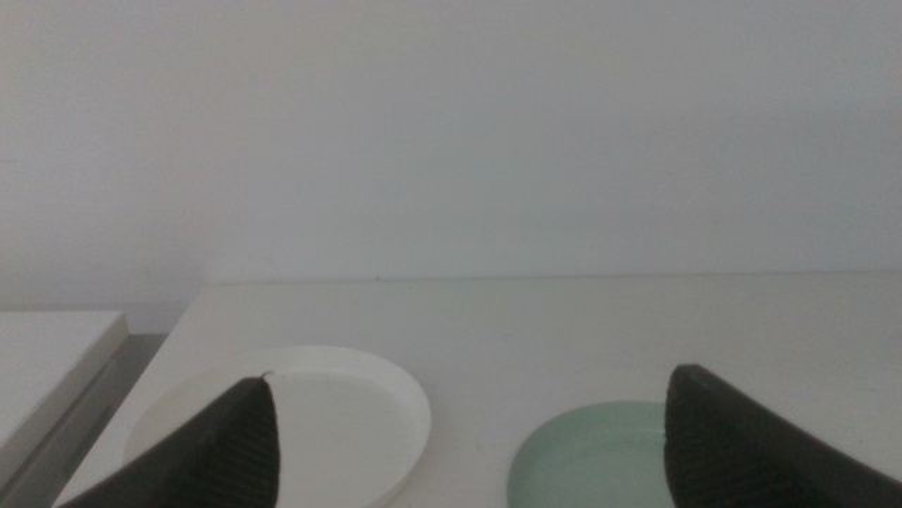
Prompt: Relative to the green bowl located at (x=592, y=452), which way is the white bowl located at (x=338, y=422) in the photo: right or left? Format: JSON
Response: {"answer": "left"}

Prompt: Does a 30 centimeters forward stroke of the gripper carry the fingertips past the green bowl located at (x=592, y=452)? Format: JSON
Response: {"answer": true}

Prompt: The gripper should steer clear of the green bowl located at (x=592, y=452). Does that mean moving down or up in the image? Format: JSON
Response: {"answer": "up"}

Prompt: Would the fingertips undershoot the level of the white bowl located at (x=338, y=422) were the gripper moved 60 centimeters forward along its axis? Format: JSON
Response: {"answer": false}

